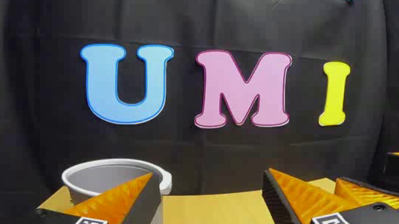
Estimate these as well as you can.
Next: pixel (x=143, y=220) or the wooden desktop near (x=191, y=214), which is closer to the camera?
Pixel (x=143, y=220)
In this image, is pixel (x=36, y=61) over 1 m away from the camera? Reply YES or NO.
NO
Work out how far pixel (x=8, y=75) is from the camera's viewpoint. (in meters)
0.66 m
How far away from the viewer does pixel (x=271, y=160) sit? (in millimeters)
849 mm
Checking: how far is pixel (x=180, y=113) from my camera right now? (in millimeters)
787 mm
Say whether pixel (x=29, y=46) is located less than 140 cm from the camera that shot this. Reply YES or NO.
YES
